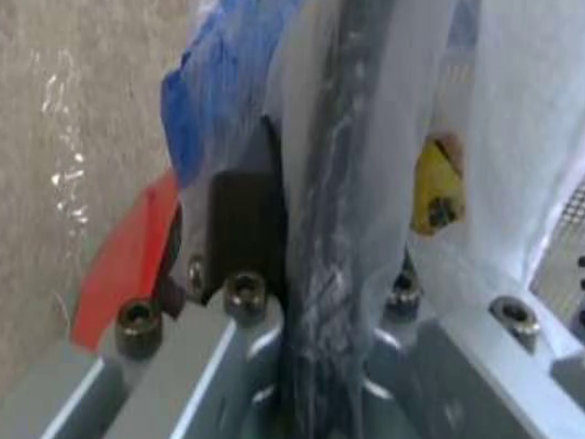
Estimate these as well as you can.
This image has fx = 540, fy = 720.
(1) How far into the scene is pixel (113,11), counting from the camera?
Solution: 40.0 cm
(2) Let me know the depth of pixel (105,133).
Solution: 37.2 cm
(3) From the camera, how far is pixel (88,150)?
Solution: 36.2 cm
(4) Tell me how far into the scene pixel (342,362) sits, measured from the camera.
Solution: 9.3 cm
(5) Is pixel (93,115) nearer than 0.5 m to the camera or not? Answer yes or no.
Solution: yes
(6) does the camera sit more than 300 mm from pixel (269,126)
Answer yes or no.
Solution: no
